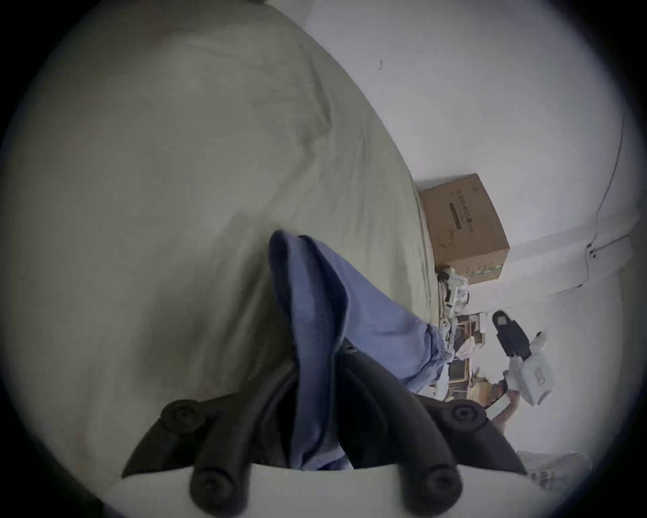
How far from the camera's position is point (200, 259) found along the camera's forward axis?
0.300 ft

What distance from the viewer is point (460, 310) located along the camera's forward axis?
258.5 centimetres

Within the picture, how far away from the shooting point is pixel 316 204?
0.595 ft

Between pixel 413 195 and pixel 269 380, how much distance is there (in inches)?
39.93

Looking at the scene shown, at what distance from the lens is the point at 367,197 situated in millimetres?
295

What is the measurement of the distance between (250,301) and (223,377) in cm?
4.9

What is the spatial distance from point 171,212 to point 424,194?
1.50m

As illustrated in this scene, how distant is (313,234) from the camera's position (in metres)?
0.17

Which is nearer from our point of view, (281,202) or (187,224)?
(187,224)

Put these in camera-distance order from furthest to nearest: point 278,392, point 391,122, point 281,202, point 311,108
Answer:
1. point 391,122
2. point 311,108
3. point 281,202
4. point 278,392

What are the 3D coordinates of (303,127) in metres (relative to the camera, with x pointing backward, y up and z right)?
(-0.193, 0.159, -0.024)

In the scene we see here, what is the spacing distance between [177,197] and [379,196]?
13.67 inches

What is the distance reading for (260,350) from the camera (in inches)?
4.24

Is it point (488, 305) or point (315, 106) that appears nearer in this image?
point (315, 106)

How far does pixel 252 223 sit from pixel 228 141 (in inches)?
2.69

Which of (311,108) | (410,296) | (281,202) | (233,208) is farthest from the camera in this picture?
(410,296)

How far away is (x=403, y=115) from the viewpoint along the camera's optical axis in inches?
30.71

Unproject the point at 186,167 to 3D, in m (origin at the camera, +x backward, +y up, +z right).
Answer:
(-0.089, 0.057, -0.084)

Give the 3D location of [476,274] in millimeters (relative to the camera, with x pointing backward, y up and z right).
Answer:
(-1053, -103, 1060)

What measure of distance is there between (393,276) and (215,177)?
0.966 ft

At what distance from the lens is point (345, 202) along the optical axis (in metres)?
0.23

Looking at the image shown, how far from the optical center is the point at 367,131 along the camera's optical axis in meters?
0.44

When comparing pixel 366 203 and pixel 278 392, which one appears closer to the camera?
pixel 278 392
